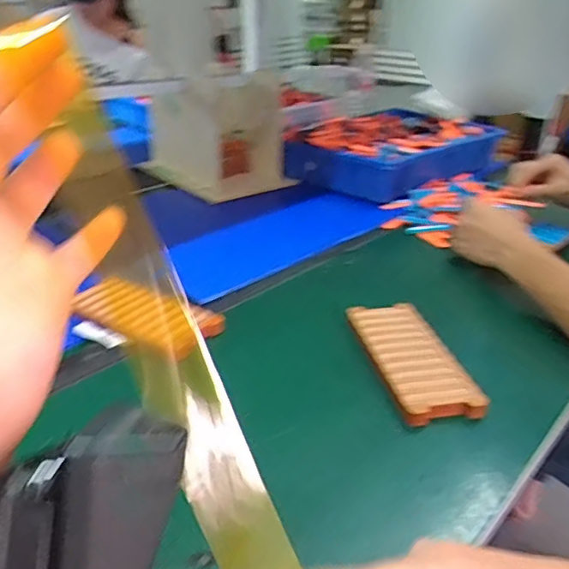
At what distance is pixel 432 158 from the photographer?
101.1cm

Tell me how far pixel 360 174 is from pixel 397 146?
0.111m

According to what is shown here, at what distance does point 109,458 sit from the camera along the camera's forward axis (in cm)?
14.0

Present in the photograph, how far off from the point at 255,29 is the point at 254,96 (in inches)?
41.63

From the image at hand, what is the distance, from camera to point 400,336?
1.853ft

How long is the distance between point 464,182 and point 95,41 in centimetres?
161.8

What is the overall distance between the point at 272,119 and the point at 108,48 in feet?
4.442

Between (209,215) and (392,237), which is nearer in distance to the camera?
(392,237)

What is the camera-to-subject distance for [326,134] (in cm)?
101.3

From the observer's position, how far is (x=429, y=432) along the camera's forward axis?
456mm

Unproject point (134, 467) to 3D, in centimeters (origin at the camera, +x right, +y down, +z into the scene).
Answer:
(-3.9, 4.8, 14.2)

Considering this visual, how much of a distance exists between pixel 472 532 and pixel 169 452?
12.16 inches

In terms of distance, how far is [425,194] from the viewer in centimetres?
98.3

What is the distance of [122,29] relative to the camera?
200.8 centimetres

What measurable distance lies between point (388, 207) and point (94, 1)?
61.36 inches

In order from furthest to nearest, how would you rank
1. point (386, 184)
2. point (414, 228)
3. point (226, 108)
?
point (226, 108)
point (386, 184)
point (414, 228)

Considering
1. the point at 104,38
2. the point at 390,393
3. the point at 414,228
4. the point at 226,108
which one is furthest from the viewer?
the point at 104,38

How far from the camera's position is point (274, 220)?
3.364 feet

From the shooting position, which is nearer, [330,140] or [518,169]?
[518,169]

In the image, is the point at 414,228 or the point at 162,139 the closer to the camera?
the point at 414,228

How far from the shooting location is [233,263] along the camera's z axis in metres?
1.083

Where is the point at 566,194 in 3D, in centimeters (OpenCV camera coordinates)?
(44.0, -14.1, 84.3)

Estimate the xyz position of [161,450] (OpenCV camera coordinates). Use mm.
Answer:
(-33, 45, 145)
